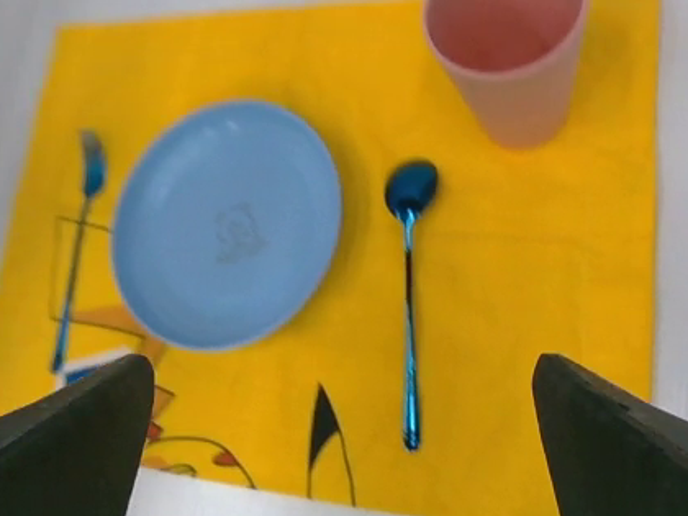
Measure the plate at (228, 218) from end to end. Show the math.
Actual span ≈ 20.2 cm
Edges: (226, 102), (226, 348)
Span in pixels = 348 − 102 = 246 px
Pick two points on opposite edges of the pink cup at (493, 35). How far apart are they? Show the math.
Actual span ≈ 8.5 cm
Edges: (425, 23), (578, 51)
Span in pixels = √((578 − 425)² + (51 − 23)²) = 156 px
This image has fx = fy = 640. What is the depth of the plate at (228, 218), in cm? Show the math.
Depth = focal length × actual span / span in pixels = 640 × 20.2 / 246 = 52.6 cm
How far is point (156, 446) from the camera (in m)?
0.50
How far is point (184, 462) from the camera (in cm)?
48.5
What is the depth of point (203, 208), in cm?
52.4
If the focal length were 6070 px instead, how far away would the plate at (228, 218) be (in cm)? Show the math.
Depth = focal length × actual span / span in pixels = 6070 × 20.2 / 246 = 498.4 cm
